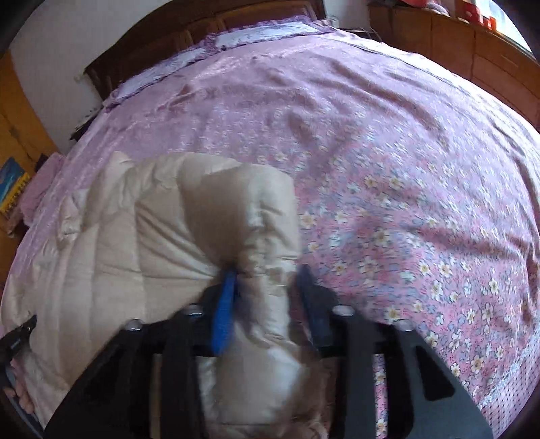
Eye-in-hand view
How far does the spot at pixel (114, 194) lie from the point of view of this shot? About 16.7 centimetres
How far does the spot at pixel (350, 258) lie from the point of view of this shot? About 11.3 centimetres
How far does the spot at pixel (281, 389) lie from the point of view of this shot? About 6.9 centimetres
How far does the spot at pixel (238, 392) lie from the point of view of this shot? About 6.8 centimetres
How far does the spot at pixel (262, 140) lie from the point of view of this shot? About 20.7 centimetres
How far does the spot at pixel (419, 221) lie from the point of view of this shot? About 11.1 centimetres
